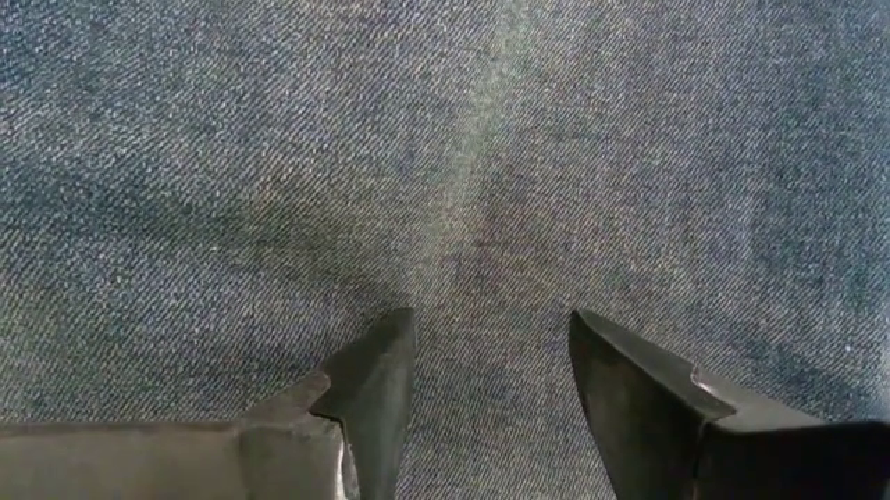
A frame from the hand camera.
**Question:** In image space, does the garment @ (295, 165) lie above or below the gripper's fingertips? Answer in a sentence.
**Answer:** In the photo, the garment @ (295, 165) is above the gripper's fingertips.

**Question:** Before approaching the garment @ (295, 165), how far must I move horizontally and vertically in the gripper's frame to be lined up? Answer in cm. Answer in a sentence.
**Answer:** The alignment correction needed for the garment @ (295, 165) in the gripper's own frame is 4.8 centimetres left and 3.8 centimetres up.

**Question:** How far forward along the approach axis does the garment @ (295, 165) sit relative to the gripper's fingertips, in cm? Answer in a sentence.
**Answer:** To be level with the garment @ (295, 165), the gripper must still advance 1.5 centimetres.

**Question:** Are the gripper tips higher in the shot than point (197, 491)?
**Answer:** Yes.

